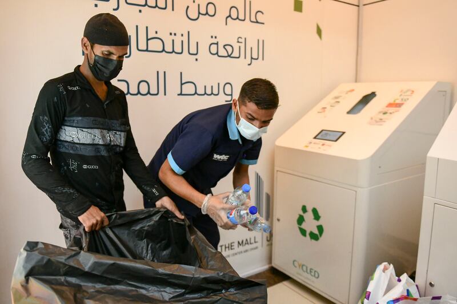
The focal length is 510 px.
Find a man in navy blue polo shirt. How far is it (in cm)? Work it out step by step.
Pixel: (214, 154)
Opposite edges: (180, 209), (262, 79)
Apparent size = √((262 - 180)² + (209 - 79)²) = 154 px
True size ≈ 68.2 cm
Depth = focal length · true size / apparent size = 510 · 68.2 / 154 = 225.9 cm
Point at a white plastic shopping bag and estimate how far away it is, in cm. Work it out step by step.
Pixel: (379, 283)
Opposite edges: (365, 303), (392, 265)
Apparent size = √((392 - 365)² + (303 - 265)²) = 47 px
True size ≈ 22.9 cm
Depth = focal length · true size / apparent size = 510 · 22.9 / 47 = 248.5 cm
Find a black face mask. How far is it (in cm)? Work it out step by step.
Pixel: (104, 67)
Opposite edges: (87, 61), (120, 71)
Apparent size = √((120 - 87)² + (71 - 61)²) = 34 px
True size ≈ 13.5 cm
Depth = focal length · true size / apparent size = 510 · 13.5 / 34 = 202.5 cm
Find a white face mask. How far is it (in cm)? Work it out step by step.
Pixel: (249, 128)
Opposite edges: (236, 106), (259, 138)
Apparent size = √((259 - 236)² + (138 - 106)²) = 39 px
True size ≈ 16.8 cm
Depth = focal length · true size / apparent size = 510 · 16.8 / 39 = 219.7 cm
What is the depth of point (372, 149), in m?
2.717
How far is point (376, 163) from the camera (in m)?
2.737
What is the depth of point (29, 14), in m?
2.408
